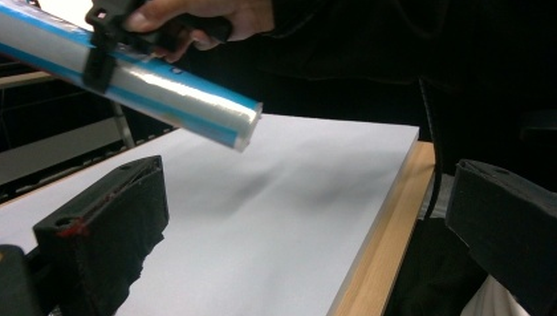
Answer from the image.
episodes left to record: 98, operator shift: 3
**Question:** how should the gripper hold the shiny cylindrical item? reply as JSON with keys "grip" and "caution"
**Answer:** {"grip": "close the jaws around the sides of the cylinder, near its middle", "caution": "squeeze gently so the shiny surface doesn't get dented or slip"}

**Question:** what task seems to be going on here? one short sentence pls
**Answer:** Someone is using a hand-held gripper to move a shiny blue-and-silver tube-shaped item over a white table.

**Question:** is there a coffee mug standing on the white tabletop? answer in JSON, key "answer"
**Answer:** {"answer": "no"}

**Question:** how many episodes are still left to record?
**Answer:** 98 episodes

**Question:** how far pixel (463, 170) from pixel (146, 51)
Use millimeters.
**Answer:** 327 mm

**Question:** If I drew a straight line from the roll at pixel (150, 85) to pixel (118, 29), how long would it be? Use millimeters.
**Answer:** 55 mm

